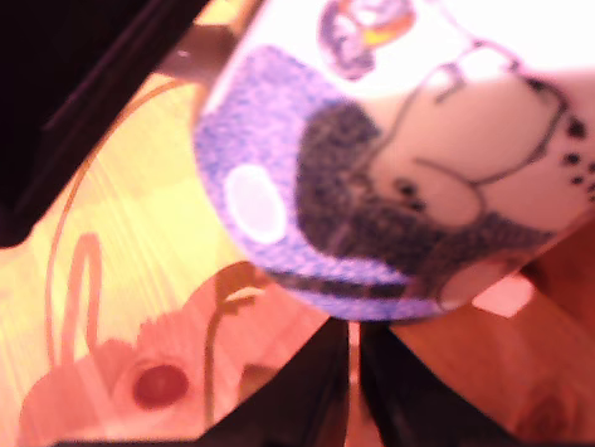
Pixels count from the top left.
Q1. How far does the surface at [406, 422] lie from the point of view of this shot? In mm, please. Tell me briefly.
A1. The depth of the surface at [406, 422] is 83 mm.

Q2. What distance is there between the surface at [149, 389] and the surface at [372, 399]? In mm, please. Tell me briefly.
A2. The Euclidean distance from the surface at [149, 389] to the surface at [372, 399] measures 138 mm.

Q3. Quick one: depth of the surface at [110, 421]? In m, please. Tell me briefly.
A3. The range from the camera to the surface at [110, 421] is 0.228 m.

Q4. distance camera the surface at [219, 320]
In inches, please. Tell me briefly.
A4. In camera coordinates, the surface at [219, 320] has a depth of 8.2 in.

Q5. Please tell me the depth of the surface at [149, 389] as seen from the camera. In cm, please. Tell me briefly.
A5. Seen from the camera, the surface at [149, 389] lies at a depth of 22.0 cm.

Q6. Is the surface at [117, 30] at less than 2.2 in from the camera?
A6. no

